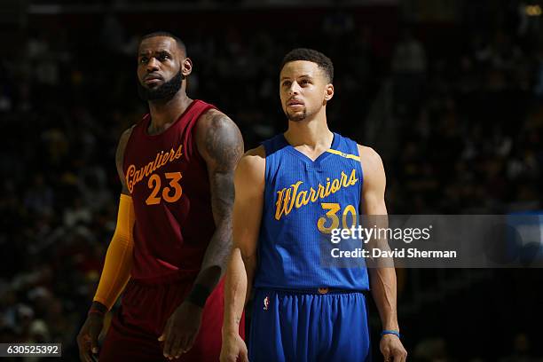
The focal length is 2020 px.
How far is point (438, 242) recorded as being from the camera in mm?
12992

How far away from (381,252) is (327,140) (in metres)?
0.75

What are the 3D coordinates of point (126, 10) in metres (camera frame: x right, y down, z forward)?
(-2.84, -3.35, 39.62)

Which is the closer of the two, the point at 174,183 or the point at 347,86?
the point at 174,183

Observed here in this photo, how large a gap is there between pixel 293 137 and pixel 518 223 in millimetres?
7379

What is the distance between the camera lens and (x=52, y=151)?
1139 inches

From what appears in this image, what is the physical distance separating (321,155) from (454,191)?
13.5 metres

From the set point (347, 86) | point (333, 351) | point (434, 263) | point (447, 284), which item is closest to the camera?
point (333, 351)

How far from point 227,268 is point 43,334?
9.68m

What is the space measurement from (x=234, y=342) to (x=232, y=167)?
1158mm

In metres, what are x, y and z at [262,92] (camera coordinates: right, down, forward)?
(-0.14, -1.36, 31.09)

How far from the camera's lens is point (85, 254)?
74.5ft

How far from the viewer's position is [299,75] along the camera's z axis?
10133mm

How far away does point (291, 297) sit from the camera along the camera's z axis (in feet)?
32.7

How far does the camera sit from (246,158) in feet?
33.4

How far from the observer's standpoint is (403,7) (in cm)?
3975

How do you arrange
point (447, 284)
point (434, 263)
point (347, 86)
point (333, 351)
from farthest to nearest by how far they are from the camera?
point (347, 86) → point (447, 284) → point (434, 263) → point (333, 351)

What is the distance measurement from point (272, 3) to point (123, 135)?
1126 inches

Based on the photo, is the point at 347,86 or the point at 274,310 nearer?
the point at 274,310

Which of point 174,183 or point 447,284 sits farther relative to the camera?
point 447,284

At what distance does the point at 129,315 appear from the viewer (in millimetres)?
10586

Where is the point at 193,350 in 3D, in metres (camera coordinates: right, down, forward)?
(-0.39, 0.85, 10.09)

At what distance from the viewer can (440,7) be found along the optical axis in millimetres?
39375
